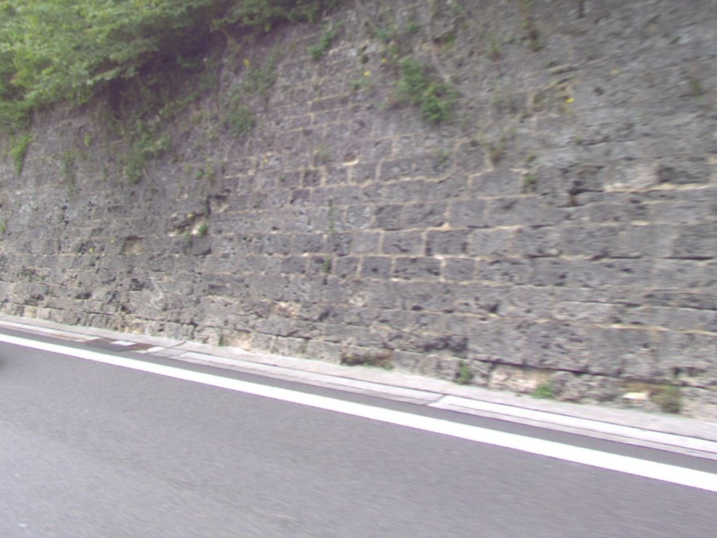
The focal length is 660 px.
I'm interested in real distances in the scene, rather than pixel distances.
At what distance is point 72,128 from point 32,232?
224 centimetres

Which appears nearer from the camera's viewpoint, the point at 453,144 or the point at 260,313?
the point at 453,144

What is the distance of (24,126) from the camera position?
48.1 ft

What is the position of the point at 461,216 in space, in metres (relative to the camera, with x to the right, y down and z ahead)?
(1.06, -0.53, 6.84)

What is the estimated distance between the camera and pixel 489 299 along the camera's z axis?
256 inches

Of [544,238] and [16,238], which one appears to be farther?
[16,238]

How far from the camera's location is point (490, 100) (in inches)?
272

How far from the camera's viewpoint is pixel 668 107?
5737mm

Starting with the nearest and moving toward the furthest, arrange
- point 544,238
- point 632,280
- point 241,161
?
point 632,280 < point 544,238 < point 241,161

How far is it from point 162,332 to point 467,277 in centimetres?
516

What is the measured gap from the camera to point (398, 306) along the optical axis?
7132mm

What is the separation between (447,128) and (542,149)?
1180 mm

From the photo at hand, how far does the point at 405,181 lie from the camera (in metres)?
7.43

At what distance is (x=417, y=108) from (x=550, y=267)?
2.50 metres

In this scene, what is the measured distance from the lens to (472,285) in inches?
262

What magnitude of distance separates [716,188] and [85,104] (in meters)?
10.6

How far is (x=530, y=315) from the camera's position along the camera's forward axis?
6163mm

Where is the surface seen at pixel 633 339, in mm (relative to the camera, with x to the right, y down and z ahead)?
(2275, 565, 5565)

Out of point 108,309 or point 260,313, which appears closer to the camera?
point 260,313

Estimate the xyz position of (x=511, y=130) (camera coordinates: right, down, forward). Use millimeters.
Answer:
(1562, -1379, 6695)

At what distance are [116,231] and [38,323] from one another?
2.58 m

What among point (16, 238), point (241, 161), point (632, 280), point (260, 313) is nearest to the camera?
point (632, 280)

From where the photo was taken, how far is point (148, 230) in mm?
10520
